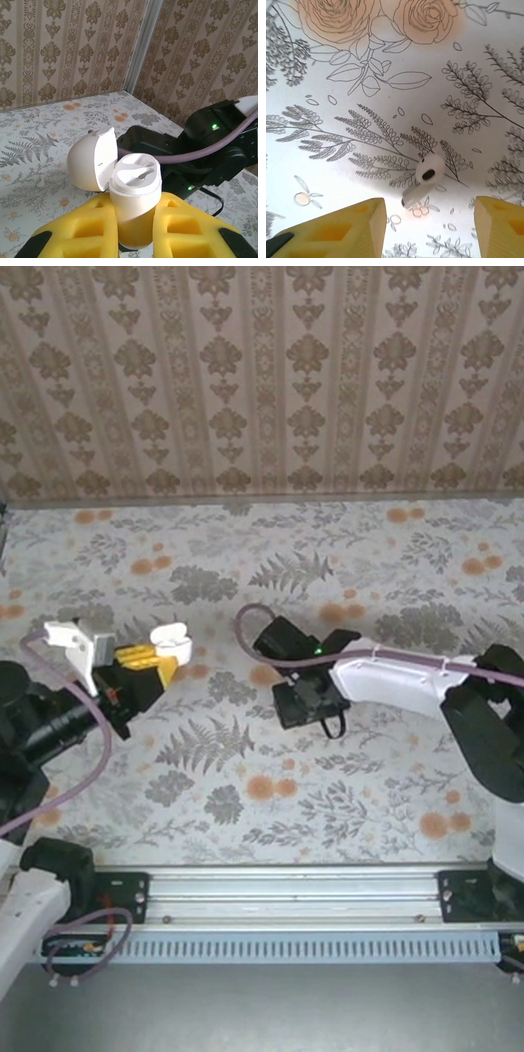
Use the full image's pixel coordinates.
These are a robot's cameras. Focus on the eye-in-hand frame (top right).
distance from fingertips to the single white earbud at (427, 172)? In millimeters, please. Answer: About 22 mm.
